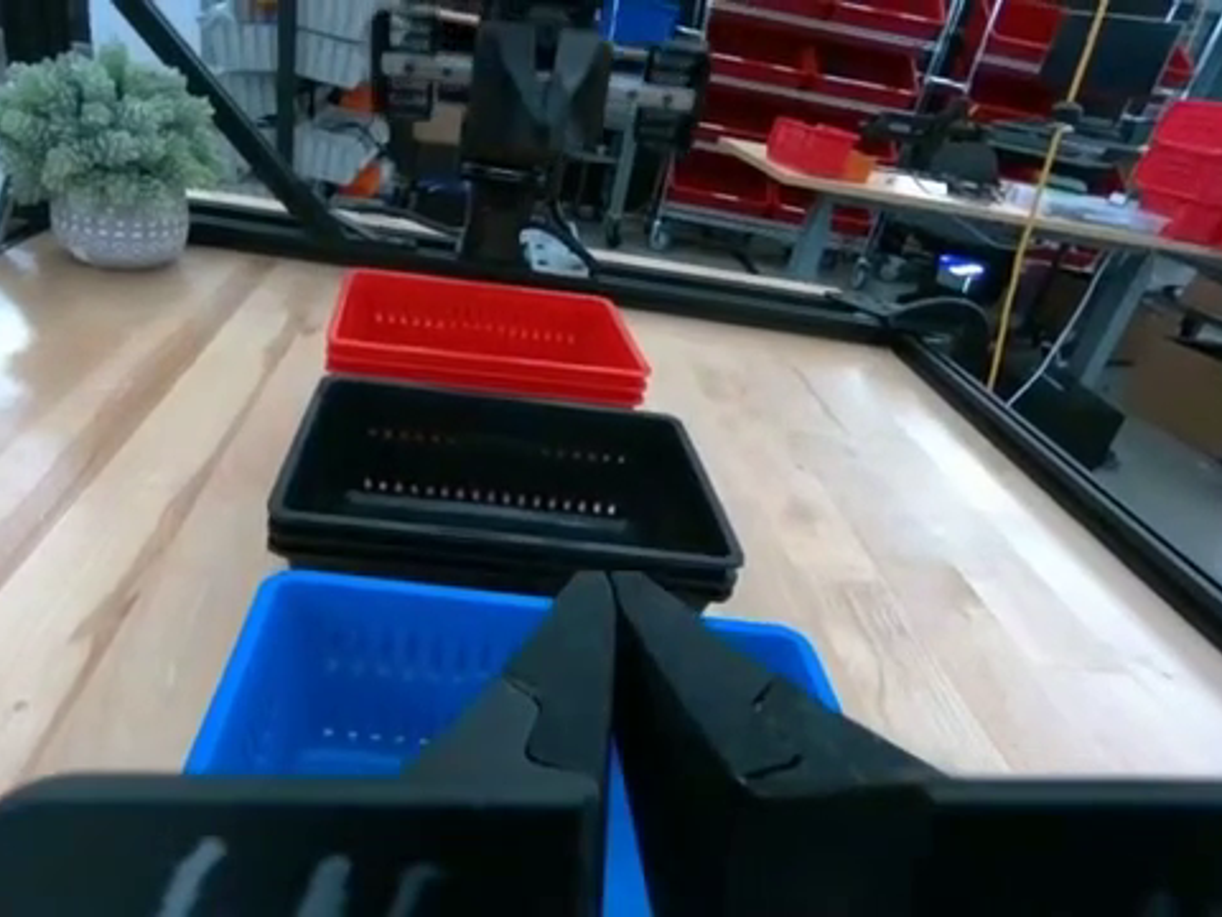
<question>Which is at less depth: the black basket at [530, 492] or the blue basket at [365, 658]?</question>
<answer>The blue basket</answer>
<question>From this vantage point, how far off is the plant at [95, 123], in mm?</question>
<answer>Roughly 521 mm</answer>
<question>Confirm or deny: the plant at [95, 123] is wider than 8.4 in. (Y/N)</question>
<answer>N</answer>
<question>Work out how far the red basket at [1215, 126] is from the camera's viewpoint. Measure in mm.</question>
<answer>Roughly 2322 mm</answer>
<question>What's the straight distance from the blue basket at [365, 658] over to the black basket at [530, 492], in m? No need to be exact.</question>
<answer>Roughly 0.15 m</answer>
